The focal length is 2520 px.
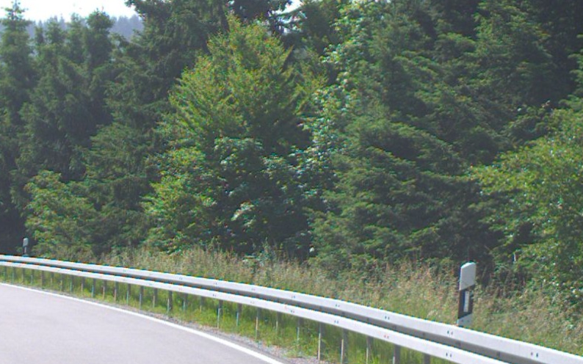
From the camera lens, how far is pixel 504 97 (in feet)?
169

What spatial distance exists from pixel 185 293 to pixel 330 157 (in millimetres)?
18712

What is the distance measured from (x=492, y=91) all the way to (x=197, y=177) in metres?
23.6

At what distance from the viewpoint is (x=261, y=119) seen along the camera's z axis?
7124 centimetres

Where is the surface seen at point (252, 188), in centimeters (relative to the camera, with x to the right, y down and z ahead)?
(-122, 23, 7842)

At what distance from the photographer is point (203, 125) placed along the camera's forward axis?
72.3 meters

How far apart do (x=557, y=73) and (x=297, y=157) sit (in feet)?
66.1

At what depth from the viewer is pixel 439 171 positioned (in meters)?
52.3

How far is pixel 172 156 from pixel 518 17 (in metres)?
25.7

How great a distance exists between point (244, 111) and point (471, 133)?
12978 millimetres

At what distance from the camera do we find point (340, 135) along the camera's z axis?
67671mm

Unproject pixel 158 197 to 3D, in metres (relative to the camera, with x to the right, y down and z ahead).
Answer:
(-4.14, 0.47, 78.36)

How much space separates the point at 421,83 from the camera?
56.2 metres

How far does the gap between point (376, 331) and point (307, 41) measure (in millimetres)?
49838

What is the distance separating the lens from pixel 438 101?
6019 cm

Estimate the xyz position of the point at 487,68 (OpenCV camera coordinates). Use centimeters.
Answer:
(451, -258, 5813)

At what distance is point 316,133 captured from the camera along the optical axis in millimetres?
72813

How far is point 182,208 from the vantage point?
238 ft
